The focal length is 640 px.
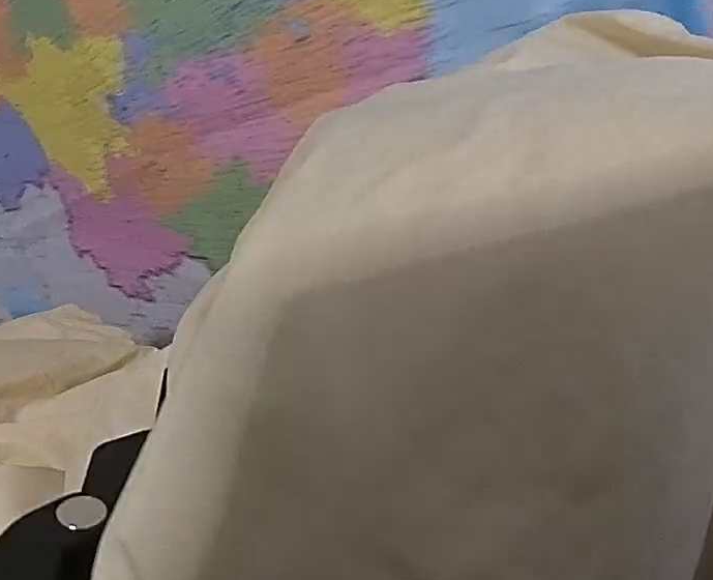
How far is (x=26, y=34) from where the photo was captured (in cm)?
36.6

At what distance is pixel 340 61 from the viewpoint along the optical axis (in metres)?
0.299

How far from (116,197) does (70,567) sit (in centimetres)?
38.8

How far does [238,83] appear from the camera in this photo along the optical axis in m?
0.329

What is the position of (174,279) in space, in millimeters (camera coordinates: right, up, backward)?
(-129, 7, -440)

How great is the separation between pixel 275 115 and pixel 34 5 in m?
0.190

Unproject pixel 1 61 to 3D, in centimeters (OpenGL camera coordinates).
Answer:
(-25.3, 16.8, -39.1)

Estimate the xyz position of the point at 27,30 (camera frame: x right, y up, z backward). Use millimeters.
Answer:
(-217, 178, -365)

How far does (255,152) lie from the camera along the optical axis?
0.352m

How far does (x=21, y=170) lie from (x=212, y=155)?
0.653ft

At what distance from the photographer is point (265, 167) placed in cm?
35.3

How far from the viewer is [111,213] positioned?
1.409ft

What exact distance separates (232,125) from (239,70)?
3.4 cm

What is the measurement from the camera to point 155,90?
0.354 metres

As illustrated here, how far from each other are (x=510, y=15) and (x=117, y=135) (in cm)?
26.2

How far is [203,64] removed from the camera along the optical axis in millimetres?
330

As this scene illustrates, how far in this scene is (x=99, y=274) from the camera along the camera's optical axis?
1.560 feet

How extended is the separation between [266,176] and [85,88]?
0.142 m
